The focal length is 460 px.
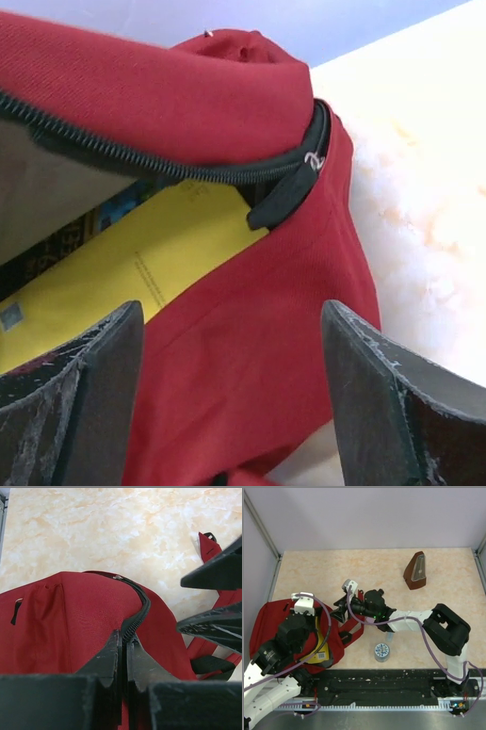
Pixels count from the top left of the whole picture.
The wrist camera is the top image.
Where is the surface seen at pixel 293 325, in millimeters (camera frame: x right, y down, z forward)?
(24, 39, 219)

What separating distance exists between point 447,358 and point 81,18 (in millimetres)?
452

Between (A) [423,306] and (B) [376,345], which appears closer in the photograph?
(B) [376,345]

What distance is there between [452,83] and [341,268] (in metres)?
0.311

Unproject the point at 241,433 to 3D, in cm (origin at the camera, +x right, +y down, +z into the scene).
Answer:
(-0.1, 9.2, 22.2)

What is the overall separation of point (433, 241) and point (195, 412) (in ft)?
0.698

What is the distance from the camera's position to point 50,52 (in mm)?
126

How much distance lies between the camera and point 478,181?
1.168 ft

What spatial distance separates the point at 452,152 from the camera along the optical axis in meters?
0.381

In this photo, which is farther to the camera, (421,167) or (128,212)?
(421,167)

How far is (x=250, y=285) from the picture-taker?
0.215 m

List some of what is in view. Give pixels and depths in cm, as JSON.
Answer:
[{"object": "red fabric", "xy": [241, 96], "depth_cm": 17.8}]

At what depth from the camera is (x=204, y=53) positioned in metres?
0.263

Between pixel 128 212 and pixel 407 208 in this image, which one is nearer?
pixel 128 212

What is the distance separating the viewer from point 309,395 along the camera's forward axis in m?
0.223

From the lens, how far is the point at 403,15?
1.841ft

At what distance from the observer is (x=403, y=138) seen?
40.6cm

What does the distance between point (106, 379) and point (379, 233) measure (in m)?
0.285
